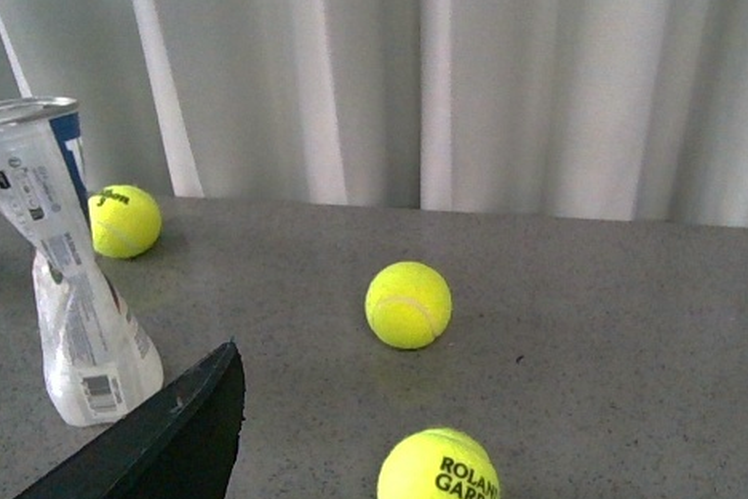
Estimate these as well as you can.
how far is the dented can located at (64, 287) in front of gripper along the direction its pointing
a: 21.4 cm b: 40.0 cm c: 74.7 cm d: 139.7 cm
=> a
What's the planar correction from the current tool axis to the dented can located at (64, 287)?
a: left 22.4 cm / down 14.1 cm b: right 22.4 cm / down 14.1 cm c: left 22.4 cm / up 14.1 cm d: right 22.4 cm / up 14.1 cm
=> a
